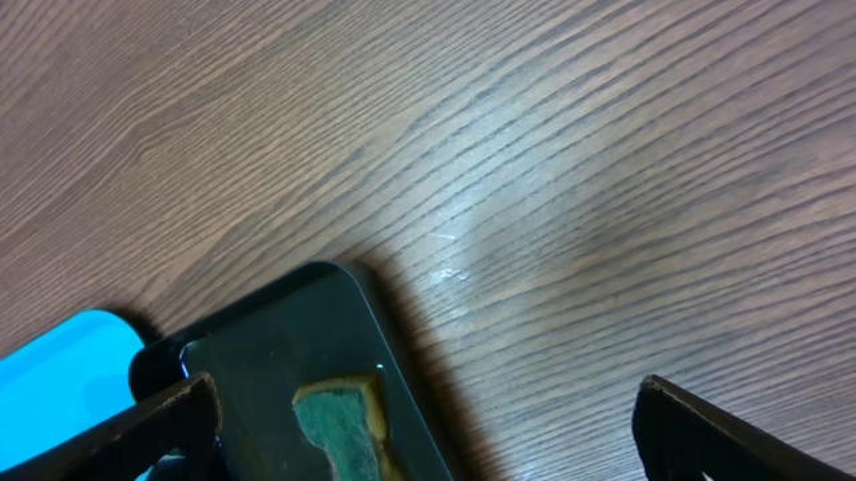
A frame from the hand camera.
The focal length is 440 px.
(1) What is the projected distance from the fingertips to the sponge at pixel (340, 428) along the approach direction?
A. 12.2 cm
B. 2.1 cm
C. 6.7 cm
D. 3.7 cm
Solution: A
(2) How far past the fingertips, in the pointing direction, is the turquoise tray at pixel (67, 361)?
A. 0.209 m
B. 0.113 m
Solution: A
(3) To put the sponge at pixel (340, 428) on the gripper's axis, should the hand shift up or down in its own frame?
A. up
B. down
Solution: B
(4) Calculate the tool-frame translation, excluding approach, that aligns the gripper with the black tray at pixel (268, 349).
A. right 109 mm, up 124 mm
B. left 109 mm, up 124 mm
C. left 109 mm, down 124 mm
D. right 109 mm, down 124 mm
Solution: C
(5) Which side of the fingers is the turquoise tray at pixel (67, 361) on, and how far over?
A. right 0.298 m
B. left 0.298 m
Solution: B
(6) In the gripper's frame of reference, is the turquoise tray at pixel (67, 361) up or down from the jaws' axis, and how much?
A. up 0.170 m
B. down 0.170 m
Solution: B
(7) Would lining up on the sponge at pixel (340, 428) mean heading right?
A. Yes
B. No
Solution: B
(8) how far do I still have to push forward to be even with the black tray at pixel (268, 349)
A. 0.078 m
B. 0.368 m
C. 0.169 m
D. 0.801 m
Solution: C
